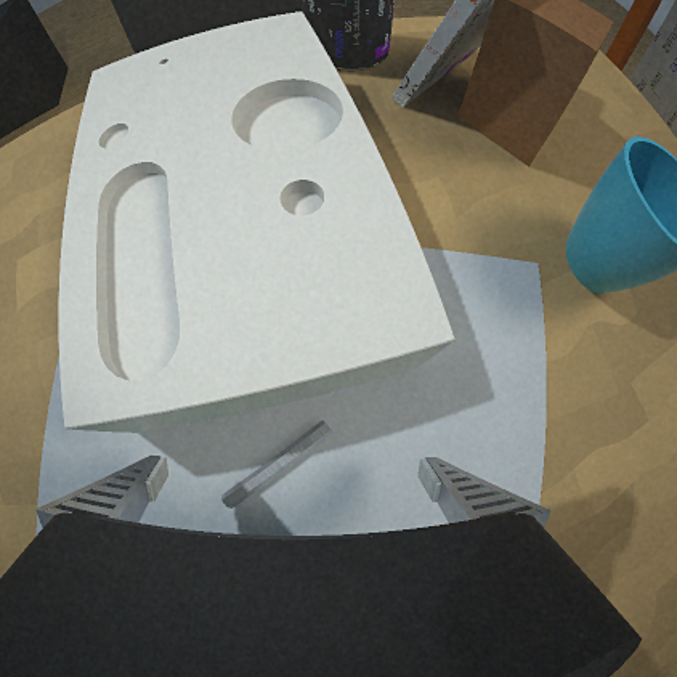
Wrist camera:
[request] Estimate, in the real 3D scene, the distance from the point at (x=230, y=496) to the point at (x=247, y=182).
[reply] 13.2 cm
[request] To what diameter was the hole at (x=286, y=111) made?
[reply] 4.9 cm
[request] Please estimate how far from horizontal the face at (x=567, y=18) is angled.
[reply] 0°
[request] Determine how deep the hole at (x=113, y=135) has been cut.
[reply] 0.4 cm
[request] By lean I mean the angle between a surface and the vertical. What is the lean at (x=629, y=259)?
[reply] 5°
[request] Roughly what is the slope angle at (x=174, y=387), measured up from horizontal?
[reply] 0°
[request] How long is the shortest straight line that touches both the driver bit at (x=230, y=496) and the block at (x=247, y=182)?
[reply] 1.1 cm
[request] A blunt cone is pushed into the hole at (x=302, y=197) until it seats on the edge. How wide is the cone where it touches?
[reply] 1.6 cm
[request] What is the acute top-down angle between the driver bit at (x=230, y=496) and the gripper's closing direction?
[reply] 38°
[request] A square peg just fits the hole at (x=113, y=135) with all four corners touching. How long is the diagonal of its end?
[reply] 1.7 cm
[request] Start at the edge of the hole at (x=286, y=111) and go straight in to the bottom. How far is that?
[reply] 1.1 cm
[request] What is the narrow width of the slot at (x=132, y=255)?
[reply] 3.3 cm
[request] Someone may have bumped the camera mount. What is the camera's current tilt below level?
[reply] 76°
